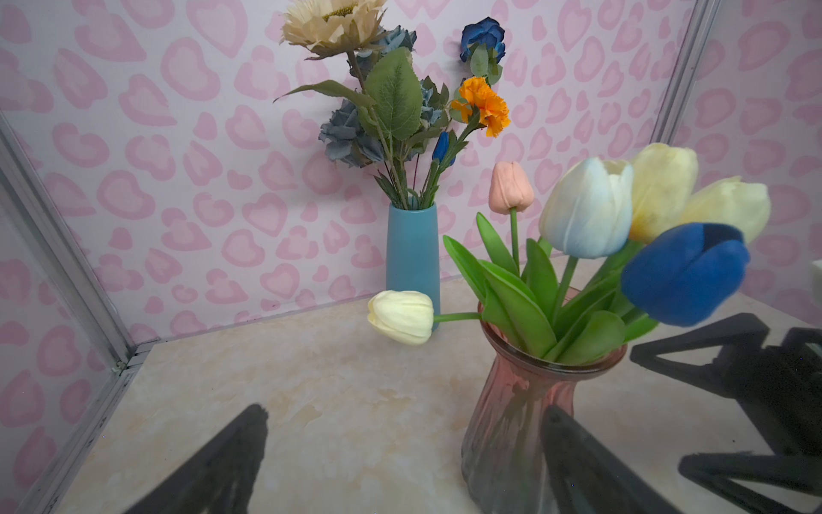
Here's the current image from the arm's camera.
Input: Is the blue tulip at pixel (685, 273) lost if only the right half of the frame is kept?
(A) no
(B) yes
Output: A
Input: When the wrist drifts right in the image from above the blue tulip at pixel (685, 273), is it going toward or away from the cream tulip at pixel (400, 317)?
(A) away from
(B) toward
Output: A
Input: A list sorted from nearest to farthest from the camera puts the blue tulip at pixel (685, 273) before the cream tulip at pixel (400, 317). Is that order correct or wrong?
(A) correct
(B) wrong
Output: A
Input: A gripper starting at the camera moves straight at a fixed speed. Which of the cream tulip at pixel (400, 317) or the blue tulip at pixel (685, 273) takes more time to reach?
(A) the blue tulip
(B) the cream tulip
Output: B
